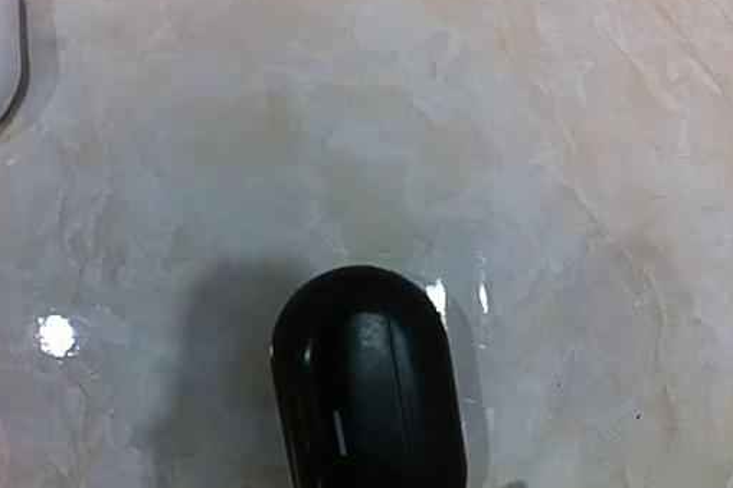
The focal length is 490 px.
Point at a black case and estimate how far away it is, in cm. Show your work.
Pixel: (370, 406)
Edge pixels: (281, 427), (459, 396)
Apparent span = sqrt((459 - 281)^2 + (427 - 396)^2) = 181 px
Actual span: about 3.9 cm
Depth = focal length * actual span / apparent span = 490 * 3.9 / 181 = 10.6 cm
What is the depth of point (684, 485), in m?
0.125
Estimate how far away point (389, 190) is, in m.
0.124
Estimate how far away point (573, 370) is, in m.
0.125
